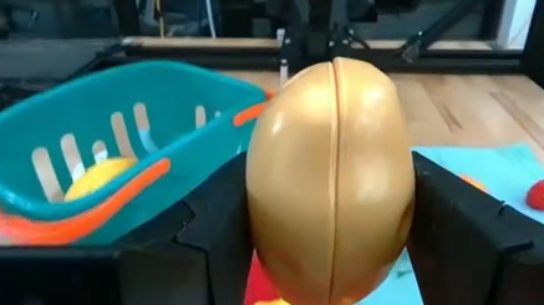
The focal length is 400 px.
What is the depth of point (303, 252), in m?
0.080
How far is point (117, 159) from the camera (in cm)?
38.4
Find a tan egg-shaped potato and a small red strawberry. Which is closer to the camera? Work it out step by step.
Tan egg-shaped potato: pixel (330, 172), depth ≈ 7.8 cm
Small red strawberry: pixel (540, 199), depth ≈ 36.0 cm
Comparison: 7.8 < 36.0
Closer: tan egg-shaped potato
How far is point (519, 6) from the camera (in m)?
2.895
